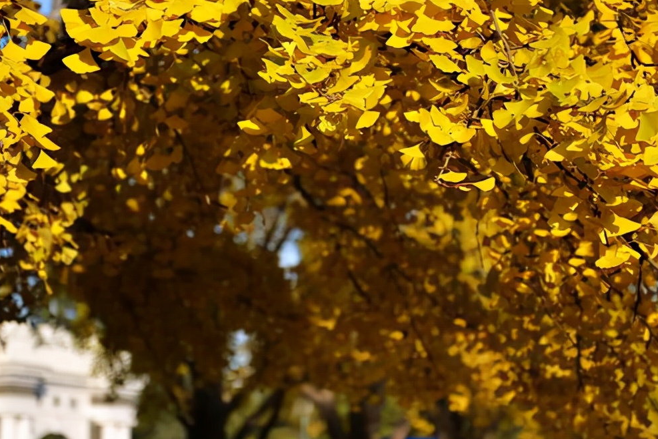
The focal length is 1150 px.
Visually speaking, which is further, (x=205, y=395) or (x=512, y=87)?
(x=205, y=395)

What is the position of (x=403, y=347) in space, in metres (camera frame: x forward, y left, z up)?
(9.14, -0.58, -1.01)

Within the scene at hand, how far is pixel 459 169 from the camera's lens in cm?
471

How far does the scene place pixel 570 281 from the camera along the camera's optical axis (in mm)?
5607

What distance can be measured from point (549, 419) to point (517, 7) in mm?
4241

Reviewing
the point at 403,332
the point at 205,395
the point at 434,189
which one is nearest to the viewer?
the point at 434,189

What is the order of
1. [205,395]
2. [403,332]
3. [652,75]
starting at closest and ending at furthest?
[652,75] < [403,332] < [205,395]

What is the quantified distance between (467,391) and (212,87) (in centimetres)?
751

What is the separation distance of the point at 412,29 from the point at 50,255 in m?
3.22

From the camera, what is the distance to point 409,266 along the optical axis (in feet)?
28.3

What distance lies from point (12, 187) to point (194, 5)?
207 cm

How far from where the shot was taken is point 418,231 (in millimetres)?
14314

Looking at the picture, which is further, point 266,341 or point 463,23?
point 266,341

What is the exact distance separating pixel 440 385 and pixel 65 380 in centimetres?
1182

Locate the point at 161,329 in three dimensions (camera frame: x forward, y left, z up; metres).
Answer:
(10.10, 1.48, -0.96)

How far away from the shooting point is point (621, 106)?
3.63m

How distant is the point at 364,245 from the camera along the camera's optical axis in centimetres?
878

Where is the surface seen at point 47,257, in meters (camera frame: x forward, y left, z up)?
(6.38, 1.57, -0.21)

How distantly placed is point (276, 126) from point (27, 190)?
2.77 m

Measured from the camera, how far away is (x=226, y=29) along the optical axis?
4496mm

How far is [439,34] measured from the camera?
4101 mm

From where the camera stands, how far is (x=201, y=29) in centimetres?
413

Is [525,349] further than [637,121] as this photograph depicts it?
Yes
